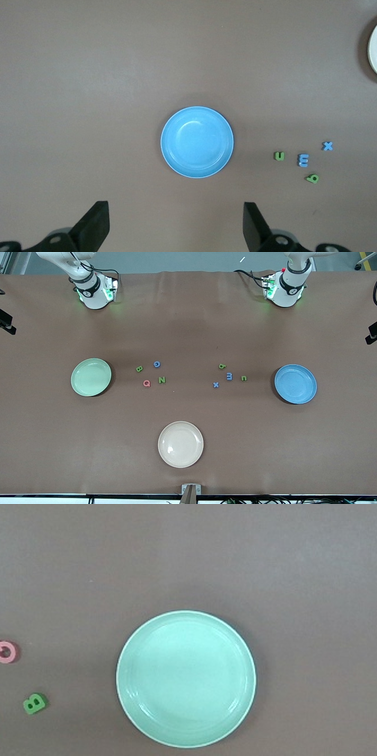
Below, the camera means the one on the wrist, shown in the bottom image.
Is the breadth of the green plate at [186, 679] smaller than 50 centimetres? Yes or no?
Yes
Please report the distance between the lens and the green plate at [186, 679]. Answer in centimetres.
Approximately 64.2 centimetres.
